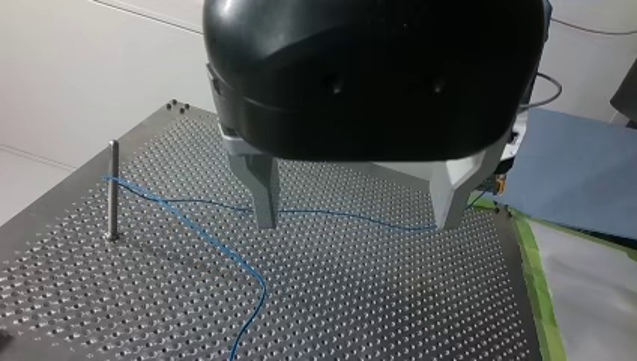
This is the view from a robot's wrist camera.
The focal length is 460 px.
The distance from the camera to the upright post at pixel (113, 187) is 60.9 centimeters.
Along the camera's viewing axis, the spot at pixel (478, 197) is 104.8 centimeters out.
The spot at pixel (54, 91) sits 163.1 centimeters from the camera.
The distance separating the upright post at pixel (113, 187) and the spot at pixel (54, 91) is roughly 127.7 centimeters.
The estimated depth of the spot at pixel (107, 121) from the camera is 166.2 centimeters.
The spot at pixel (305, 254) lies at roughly 73.2 centimeters from the camera.
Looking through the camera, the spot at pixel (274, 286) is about 65.8 centimeters away.
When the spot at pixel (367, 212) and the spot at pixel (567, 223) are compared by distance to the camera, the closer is the spot at pixel (367, 212).
